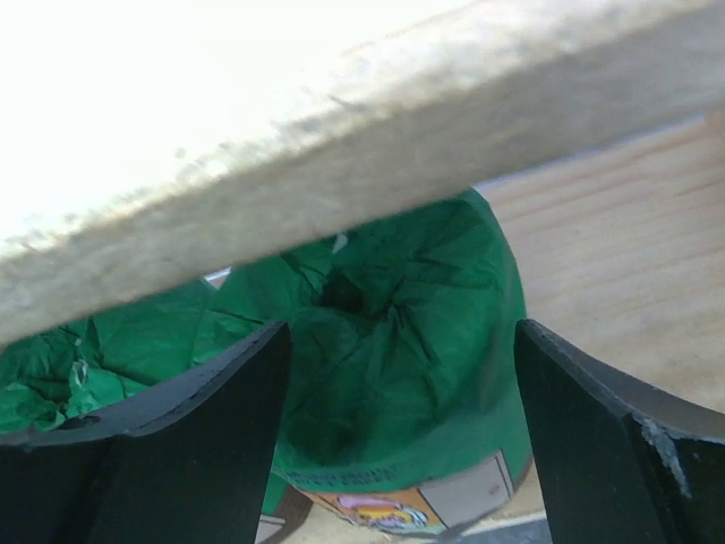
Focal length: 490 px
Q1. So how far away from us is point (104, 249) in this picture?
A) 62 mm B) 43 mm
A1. A

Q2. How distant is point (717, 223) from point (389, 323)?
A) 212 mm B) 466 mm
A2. A

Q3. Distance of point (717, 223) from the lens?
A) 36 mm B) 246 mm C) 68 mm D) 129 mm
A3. B

